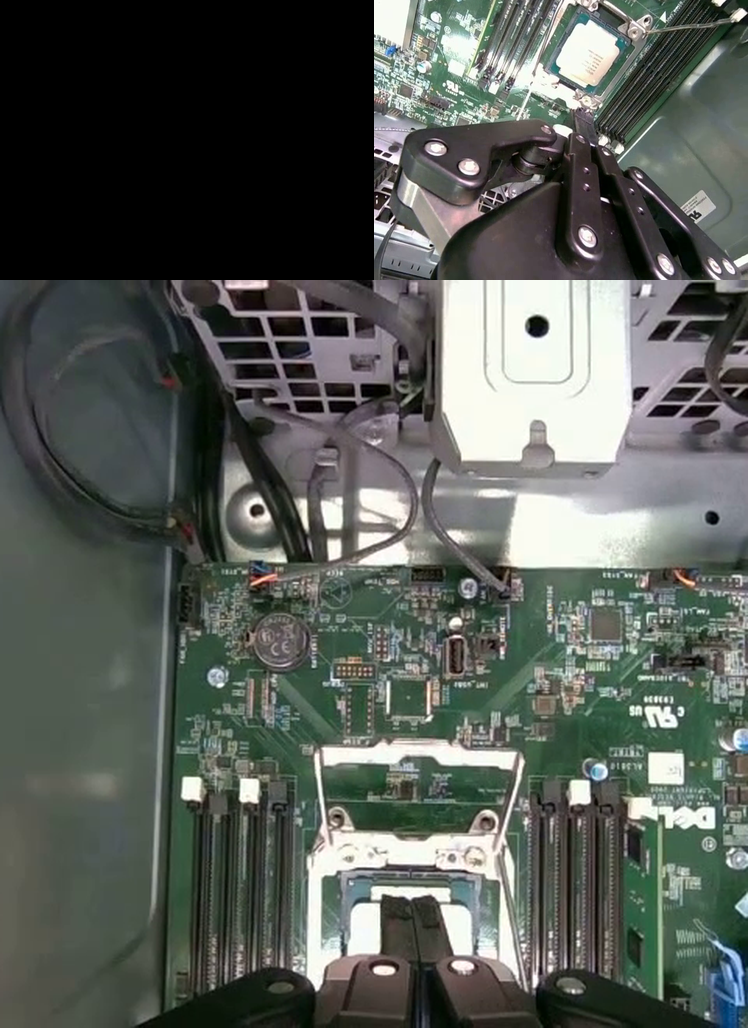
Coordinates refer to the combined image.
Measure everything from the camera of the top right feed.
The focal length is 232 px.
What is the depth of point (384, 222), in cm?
20.9
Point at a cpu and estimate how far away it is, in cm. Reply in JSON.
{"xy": [591, 52], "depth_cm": 19.1}
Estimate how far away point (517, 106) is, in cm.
22.7
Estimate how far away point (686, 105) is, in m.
0.200
